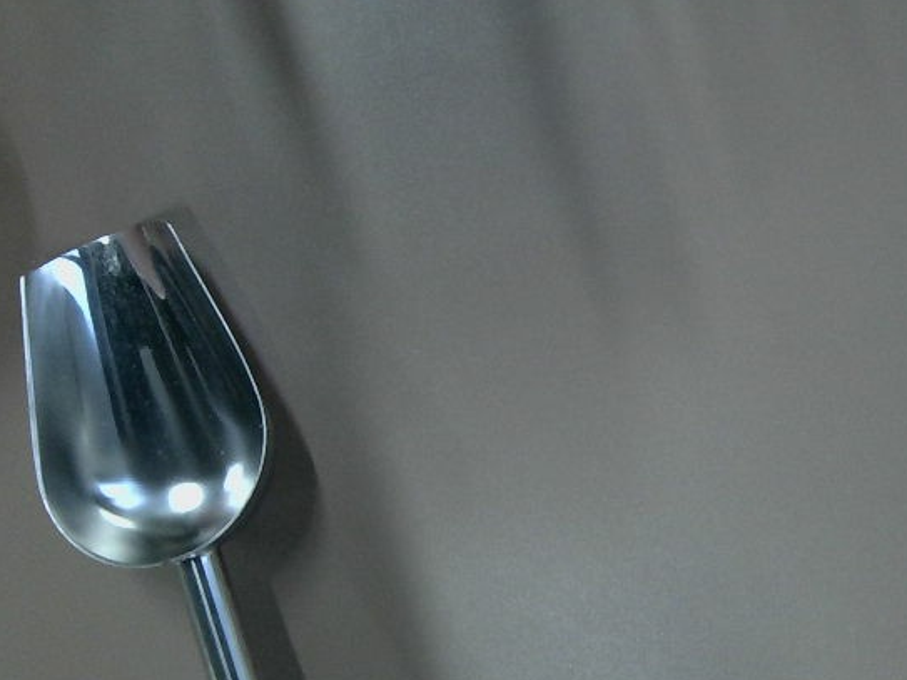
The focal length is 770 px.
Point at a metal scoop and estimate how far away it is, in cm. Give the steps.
Pixel: (144, 401)
Edge pixels: (54, 520), (247, 503)
Size in the image = √((247 - 54)² + (520 - 503)²) = 194 px
Actual size ≈ 7.8 cm
Depth = focal length · actual size / size in the image = 770 · 7.8 / 194 = 31.0 cm
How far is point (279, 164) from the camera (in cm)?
34.7
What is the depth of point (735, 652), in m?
0.35
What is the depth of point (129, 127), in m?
0.35
